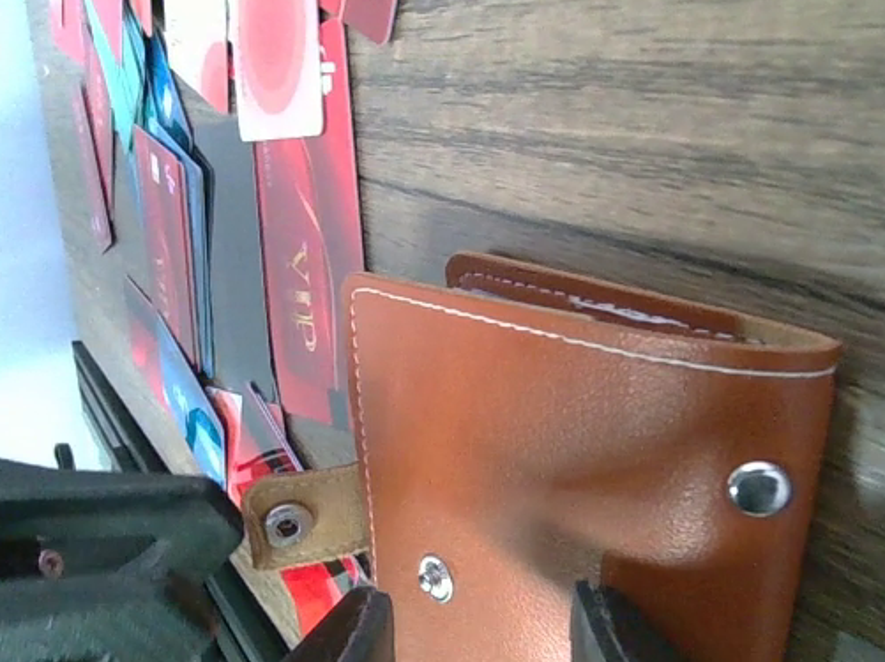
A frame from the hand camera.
Query: Assuming the metal press stud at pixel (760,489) and the black card at pixel (241,339) were identical in real size, which would cover more pixels, the black card at pixel (241,339) or the metal press stud? Answer in JSON.
Result: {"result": "the metal press stud"}
Query: If the red card at pixel (159,168) is ranked as less distant from the camera than the metal press stud, is that ranking wrong or correct? Answer in JSON.
Result: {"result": "wrong"}
Query: To group a napkin with the metal press stud, which side of the photo, left or right, should it be placed on? Answer in JSON.
Result: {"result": "right"}
Query: When laying out callouts, which side of the red card at pixel (159,168), right or left, is nearer the gripper? Answer in JSON.
Result: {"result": "right"}
Query: To line the black card at pixel (241,339) up vertically with the metal press stud in the picture, must the black card at pixel (241,339) slide to the left? Answer in JSON.
Result: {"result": "no"}
